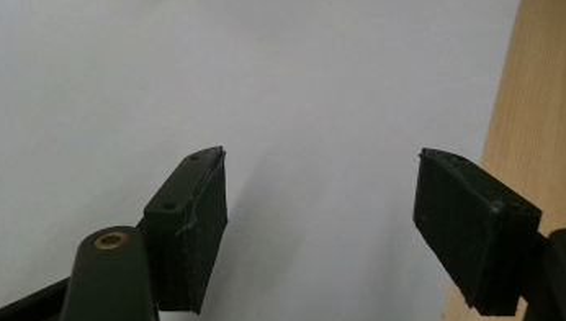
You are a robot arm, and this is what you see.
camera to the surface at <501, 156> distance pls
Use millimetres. 196
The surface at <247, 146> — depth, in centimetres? 15.0
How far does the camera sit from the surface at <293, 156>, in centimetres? 15.3
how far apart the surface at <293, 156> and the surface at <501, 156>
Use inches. 4.9
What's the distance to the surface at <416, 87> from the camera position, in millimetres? 180
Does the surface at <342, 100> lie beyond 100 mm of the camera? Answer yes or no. Yes
